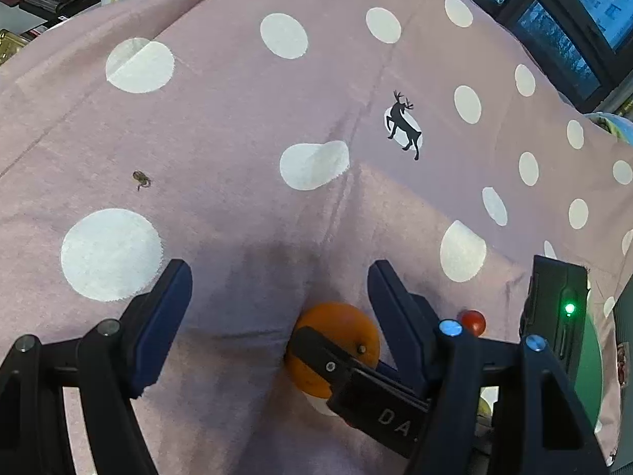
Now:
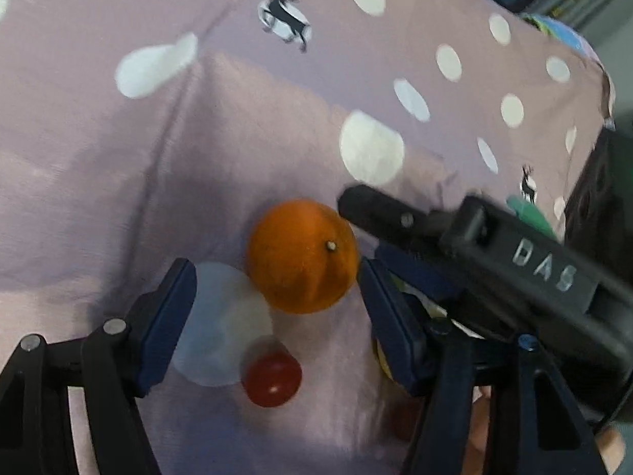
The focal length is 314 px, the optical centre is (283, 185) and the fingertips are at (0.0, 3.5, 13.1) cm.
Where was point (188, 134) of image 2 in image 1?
[341, 230]
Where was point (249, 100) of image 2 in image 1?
[383, 206]
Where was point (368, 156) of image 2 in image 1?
[459, 258]
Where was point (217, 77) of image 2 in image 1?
[362, 184]
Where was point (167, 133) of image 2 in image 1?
[329, 229]
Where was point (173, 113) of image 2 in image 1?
[334, 212]
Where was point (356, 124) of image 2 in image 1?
[454, 232]
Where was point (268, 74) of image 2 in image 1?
[397, 185]
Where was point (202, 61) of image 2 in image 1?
[353, 170]
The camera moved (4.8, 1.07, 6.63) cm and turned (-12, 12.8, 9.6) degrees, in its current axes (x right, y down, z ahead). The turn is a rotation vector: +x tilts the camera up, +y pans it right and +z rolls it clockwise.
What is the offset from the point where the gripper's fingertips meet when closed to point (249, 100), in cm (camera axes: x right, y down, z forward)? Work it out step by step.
In image 1: (383, 206)
Lens distortion: too large to triangulate
Depth by eye ~ 21.7 cm
Right of the camera = (x - centre x) * depth / focal length = (249 - 283) * 21.7 / 314 = -2.3 cm
Down from the camera = (y - centre y) * depth / focal length = (100 - 185) * 21.7 / 314 = -5.9 cm
From the fingertips = (right, down, depth) - fingertips = (-2.3, -5.9, 21.7) - (0.0, 3.5, 13.1) = (-2.3, -9.4, 8.6) cm
Between the fingers? no
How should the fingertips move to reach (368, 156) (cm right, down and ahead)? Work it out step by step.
In image 1: (459, 258)
Lens distortion: too large to triangulate
Depth by eye ~ 25.5 cm
Right of the camera ~ 7.1 cm
Down from the camera ~ -2.4 cm
From the fingertips = (right, down, depth) - fingertips = (7.1, -2.4, 25.5) - (0.0, 3.5, 13.1) = (7.1, -5.9, 12.4) cm
Between the fingers? no
